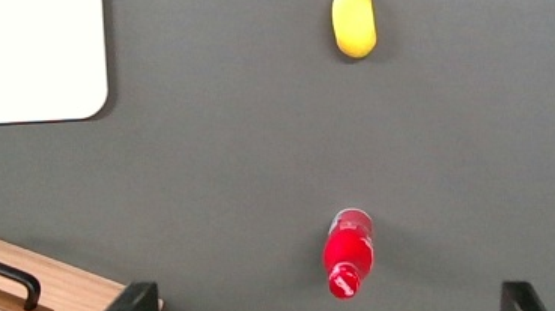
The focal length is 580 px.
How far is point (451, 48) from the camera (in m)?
0.693
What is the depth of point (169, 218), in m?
0.696
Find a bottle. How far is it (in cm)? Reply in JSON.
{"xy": [348, 250], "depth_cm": 55.3}
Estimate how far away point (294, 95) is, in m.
0.695
